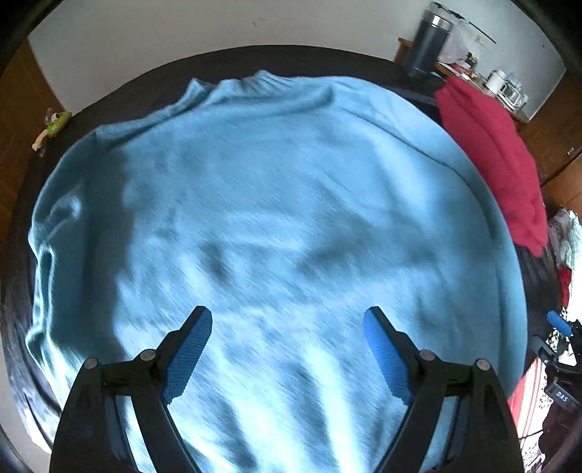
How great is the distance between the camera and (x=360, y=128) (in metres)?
0.24

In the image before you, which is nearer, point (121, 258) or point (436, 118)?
point (121, 258)

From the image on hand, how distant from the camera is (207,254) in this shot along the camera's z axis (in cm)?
18.3

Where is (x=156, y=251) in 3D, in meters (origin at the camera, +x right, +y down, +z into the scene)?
(-0.118, 0.004, 0.180)

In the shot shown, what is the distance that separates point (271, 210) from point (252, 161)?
6.2cm

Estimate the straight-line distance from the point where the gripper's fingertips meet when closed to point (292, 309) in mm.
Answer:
45

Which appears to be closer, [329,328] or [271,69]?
[329,328]

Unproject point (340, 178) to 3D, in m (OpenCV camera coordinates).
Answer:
(0.054, -0.069, 0.214)

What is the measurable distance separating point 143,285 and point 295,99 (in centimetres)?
26.6

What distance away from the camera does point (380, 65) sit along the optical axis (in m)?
0.34

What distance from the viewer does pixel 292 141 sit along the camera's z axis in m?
0.23

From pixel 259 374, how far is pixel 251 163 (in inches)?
7.66

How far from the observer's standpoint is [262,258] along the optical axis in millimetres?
185

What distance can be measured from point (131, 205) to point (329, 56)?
44.7 cm

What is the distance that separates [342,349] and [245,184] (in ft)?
0.56

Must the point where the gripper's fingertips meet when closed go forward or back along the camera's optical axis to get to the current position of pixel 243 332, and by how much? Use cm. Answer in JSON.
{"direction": "forward", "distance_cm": 3.5}

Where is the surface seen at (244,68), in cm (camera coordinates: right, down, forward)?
(-7.2, -31.1, 29.3)

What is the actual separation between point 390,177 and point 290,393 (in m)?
0.23

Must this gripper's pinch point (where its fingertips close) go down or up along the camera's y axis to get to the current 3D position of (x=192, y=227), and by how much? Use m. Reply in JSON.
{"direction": "up", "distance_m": 0.052}

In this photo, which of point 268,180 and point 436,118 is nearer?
point 268,180

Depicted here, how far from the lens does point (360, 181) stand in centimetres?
21.4

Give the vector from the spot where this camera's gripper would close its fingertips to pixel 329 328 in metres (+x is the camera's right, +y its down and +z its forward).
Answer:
(0.034, 0.030, 0.039)

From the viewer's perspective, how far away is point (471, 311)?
168mm

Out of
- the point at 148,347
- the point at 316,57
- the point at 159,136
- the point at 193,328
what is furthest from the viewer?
the point at 316,57

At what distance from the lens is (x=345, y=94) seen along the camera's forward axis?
23.7cm

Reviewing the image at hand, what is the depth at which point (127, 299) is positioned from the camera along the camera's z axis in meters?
0.16

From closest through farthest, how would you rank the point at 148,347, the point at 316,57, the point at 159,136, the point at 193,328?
the point at 193,328 < the point at 148,347 < the point at 159,136 < the point at 316,57
